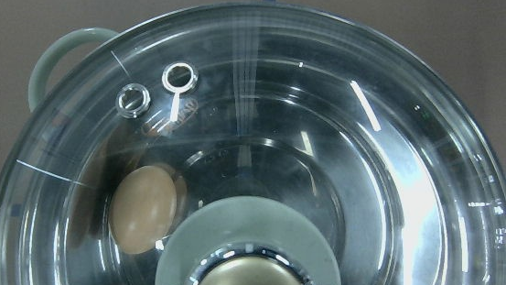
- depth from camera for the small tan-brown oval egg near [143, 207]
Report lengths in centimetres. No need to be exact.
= 26
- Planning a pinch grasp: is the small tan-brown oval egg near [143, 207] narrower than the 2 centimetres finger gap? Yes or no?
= No
